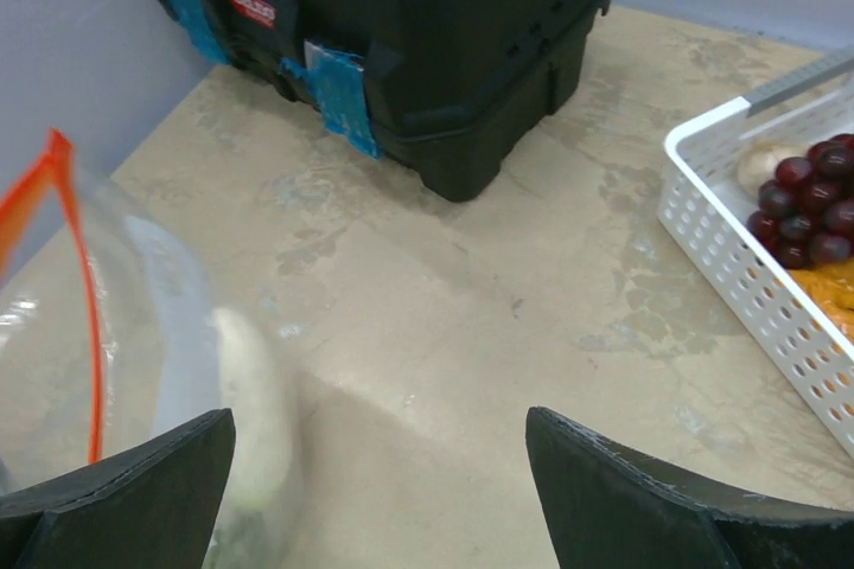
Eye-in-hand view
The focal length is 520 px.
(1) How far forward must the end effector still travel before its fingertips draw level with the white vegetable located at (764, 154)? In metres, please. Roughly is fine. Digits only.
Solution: 0.25
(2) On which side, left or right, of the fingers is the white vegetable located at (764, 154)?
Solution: right
